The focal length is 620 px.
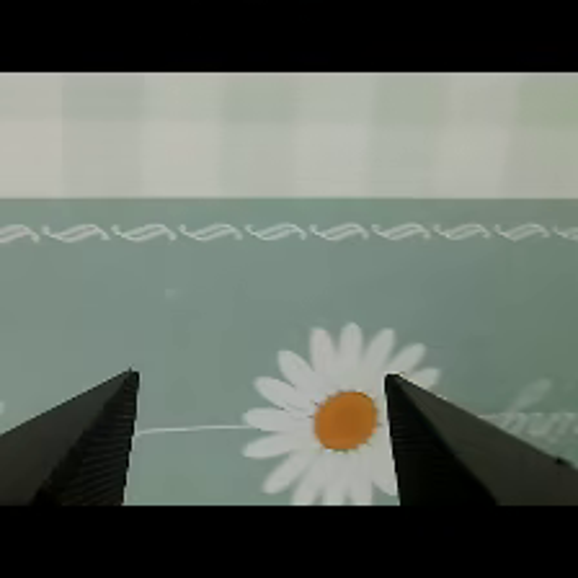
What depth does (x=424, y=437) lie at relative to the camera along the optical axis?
9.8 centimetres

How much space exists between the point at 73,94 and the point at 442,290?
21.9cm

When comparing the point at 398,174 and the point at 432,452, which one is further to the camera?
the point at 398,174

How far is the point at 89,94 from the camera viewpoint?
0.993ft

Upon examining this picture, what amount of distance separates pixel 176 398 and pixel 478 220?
0.192 metres

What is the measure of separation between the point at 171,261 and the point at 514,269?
19.1cm

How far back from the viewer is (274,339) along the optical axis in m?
0.340

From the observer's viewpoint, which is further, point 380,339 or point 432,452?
point 380,339

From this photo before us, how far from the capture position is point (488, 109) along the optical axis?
1.074ft

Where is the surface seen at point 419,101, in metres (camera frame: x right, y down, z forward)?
(0.078, -0.103, 0.322)

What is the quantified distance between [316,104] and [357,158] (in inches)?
1.39

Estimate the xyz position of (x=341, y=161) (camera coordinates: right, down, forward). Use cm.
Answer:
(3.8, -7.2, 32.5)

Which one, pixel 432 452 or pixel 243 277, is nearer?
pixel 432 452

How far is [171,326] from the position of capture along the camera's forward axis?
331 mm

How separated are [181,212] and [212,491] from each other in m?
0.158

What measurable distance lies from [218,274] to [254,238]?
2.7 cm

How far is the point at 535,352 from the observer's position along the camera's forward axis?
0.362 m

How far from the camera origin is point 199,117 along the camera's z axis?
312 millimetres

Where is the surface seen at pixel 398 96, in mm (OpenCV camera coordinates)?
(67, -105, 321)

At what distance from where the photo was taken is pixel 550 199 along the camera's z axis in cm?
34.3

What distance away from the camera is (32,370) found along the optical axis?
326 mm
